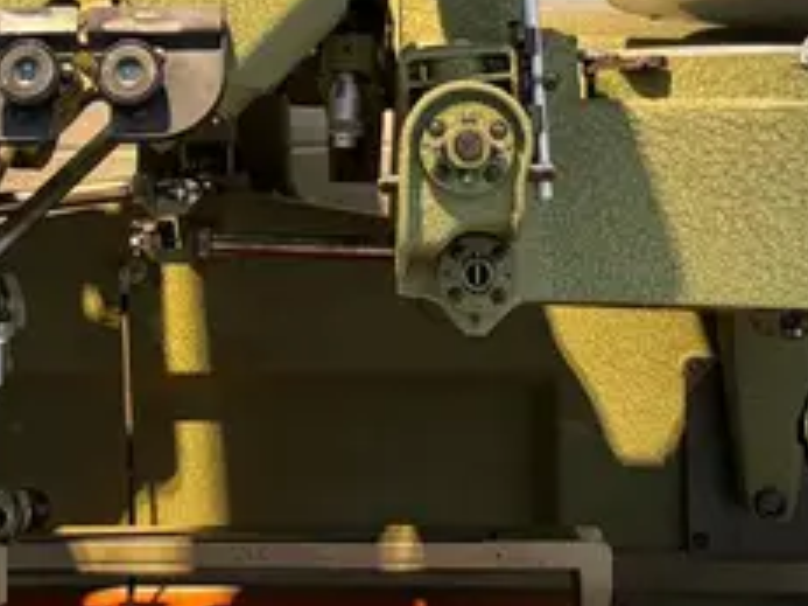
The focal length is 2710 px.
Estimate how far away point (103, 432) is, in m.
2.331
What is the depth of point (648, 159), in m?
1.804
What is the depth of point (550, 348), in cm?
230.1
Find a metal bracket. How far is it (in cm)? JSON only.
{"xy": [341, 558], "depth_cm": 210.0}
